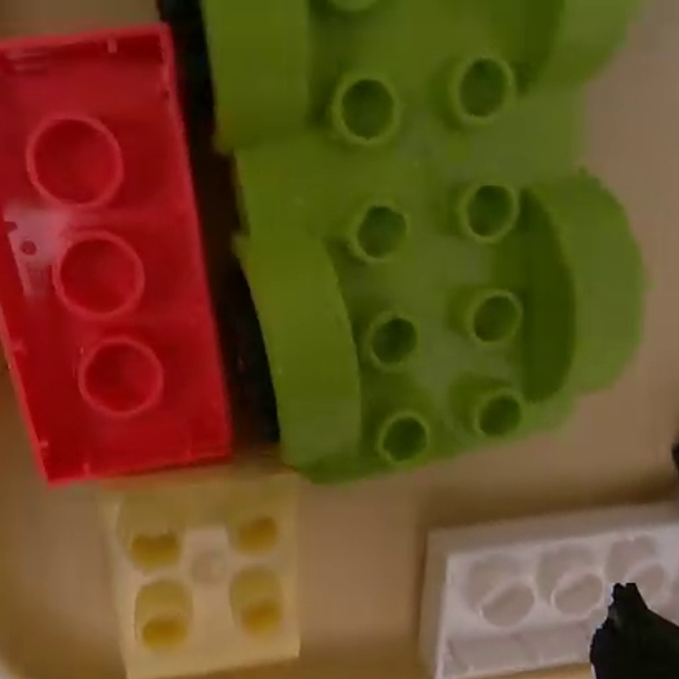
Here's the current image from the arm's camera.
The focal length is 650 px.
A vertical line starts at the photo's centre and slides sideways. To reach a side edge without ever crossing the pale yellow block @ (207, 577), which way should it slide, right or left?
right

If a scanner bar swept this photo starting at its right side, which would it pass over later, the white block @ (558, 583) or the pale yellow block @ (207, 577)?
the pale yellow block

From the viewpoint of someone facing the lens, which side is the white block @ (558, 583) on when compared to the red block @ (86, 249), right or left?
left

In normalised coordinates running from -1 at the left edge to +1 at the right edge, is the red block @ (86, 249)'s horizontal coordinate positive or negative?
negative

